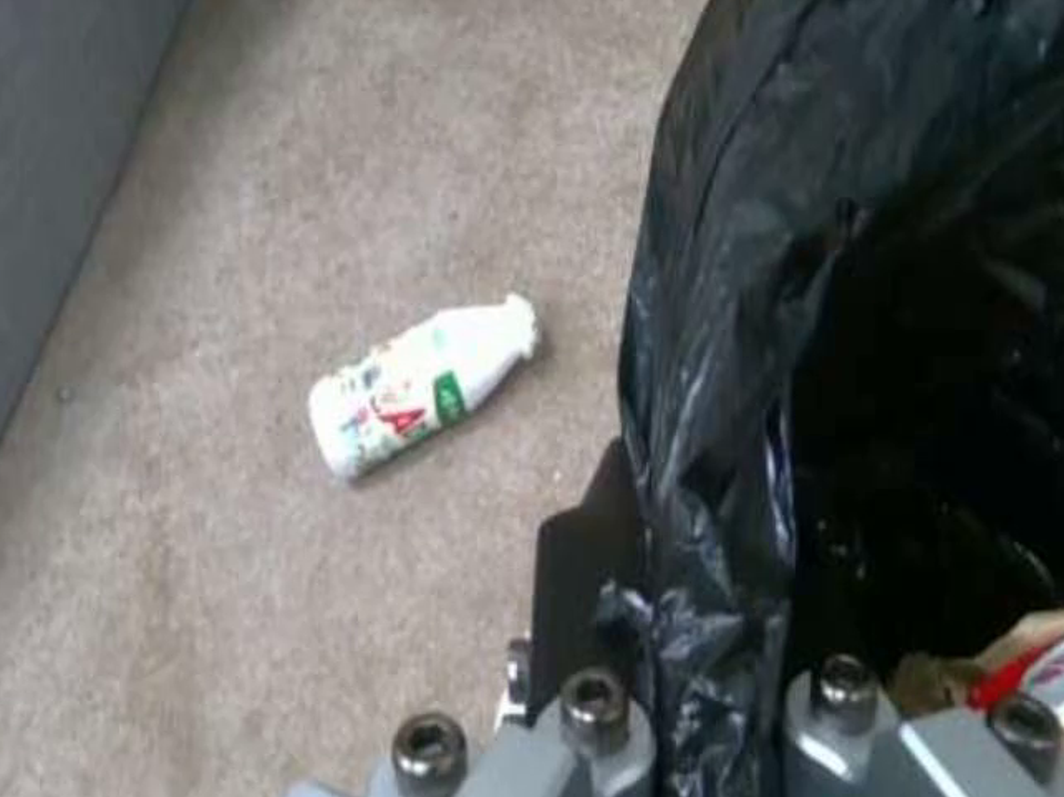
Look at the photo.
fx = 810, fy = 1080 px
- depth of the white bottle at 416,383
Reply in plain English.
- In camera coordinates, the white bottle at 416,383 has a depth of 49.2 cm.
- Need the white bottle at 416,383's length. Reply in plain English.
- A ruler laid along the white bottle at 416,383 would read about 14.3 cm.
